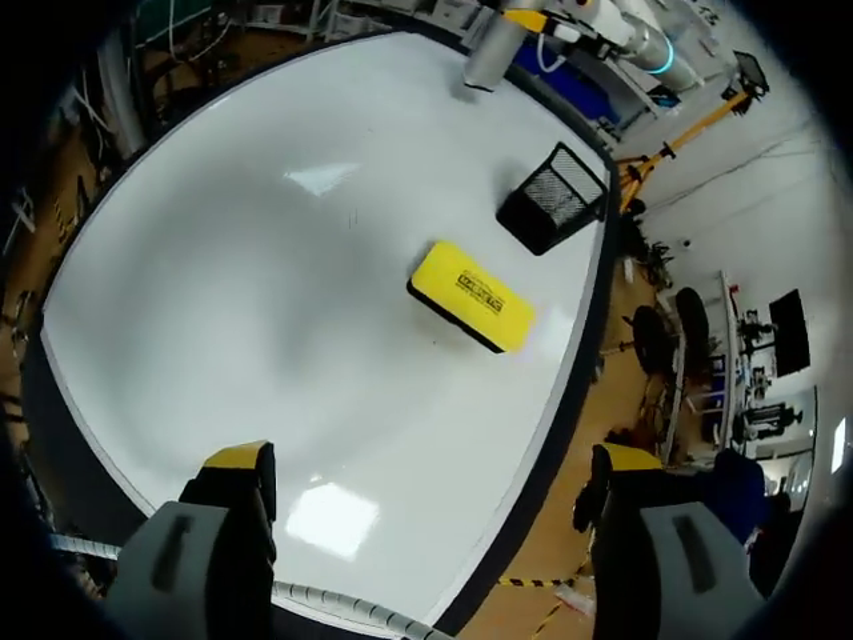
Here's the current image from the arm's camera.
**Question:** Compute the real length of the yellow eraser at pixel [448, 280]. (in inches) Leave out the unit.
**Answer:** 4.3

